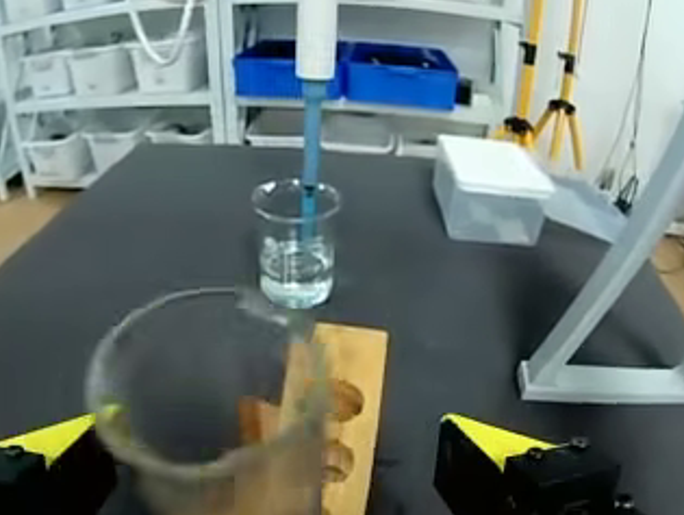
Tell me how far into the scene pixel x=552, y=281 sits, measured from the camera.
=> 15.8 in.
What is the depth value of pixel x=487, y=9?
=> 57.4 in.
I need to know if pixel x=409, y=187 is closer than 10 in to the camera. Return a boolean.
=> False
